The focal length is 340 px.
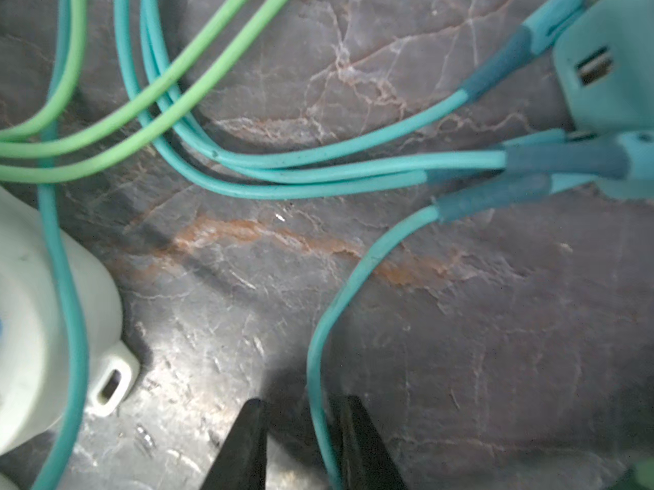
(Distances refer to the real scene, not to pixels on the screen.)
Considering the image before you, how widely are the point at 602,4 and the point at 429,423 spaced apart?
102 mm

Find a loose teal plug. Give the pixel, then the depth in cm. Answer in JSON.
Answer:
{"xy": [557, 15], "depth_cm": 8.4}

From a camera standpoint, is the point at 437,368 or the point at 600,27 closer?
the point at 600,27

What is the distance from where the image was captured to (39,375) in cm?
7.5

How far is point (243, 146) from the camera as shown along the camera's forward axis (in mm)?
97

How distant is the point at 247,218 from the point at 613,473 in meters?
0.118

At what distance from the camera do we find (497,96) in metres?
0.093

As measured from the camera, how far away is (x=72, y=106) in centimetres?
9.9

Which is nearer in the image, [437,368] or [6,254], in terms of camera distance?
[6,254]

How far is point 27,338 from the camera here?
2.92 inches

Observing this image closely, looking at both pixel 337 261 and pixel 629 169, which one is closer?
pixel 629 169

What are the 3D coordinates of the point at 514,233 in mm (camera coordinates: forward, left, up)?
(95, -50, 3)

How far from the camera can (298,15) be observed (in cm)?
9.4

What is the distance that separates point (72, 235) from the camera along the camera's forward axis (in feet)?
0.333

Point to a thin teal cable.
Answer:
(318, 359)

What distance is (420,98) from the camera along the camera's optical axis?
0.094m

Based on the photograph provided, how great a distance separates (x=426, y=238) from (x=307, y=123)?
0.147 ft

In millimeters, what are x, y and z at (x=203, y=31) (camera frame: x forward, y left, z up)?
(92, 35, 56)

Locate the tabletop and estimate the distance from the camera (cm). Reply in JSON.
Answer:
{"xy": [511, 333], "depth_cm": 9.7}

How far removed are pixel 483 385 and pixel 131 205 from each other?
0.370ft
